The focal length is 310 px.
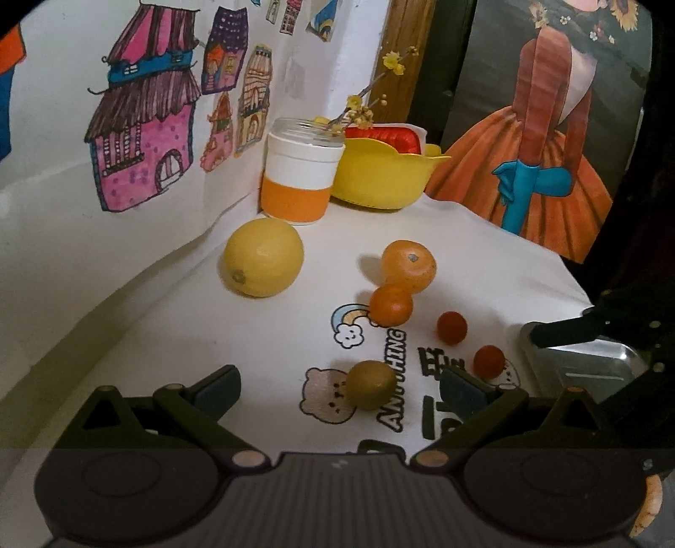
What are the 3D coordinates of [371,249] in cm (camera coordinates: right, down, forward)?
(3.3, -4.5, 32.9)

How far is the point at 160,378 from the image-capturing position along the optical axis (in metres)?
0.147

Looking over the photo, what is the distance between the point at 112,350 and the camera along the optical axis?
0.484ft

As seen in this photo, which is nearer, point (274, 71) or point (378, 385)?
point (378, 385)

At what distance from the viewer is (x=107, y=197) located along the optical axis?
11.8cm

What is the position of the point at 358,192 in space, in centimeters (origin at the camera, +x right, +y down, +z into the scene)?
(2.4, -12.7, 38.6)

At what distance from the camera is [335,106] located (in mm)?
503

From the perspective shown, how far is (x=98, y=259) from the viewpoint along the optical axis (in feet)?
0.395

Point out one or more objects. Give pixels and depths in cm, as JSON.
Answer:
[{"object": "small round brownish-green kiwi-looking fruit", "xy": [371, 390], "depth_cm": 15.6}, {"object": "shiny metal tray", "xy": [591, 367], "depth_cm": 23.1}]

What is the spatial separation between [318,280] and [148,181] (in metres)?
0.155

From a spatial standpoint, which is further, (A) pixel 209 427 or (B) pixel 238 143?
(B) pixel 238 143

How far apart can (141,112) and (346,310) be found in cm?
19.1

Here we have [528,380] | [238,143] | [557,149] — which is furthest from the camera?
[557,149]

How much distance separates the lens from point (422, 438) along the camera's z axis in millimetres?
155

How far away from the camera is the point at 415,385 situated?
187 millimetres

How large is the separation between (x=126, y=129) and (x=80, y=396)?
0.458ft

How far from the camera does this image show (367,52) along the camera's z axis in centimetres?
43.8

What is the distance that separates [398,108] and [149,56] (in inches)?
19.08
